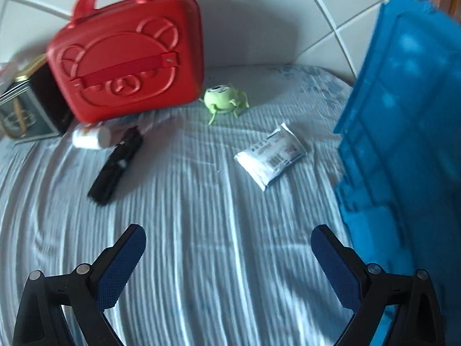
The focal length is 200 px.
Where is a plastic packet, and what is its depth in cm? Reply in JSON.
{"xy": [264, 160], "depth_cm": 31.9}
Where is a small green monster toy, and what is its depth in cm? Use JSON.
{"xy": [220, 99], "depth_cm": 35.8}
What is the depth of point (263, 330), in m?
0.197
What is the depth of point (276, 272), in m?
0.242
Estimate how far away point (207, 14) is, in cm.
37.4
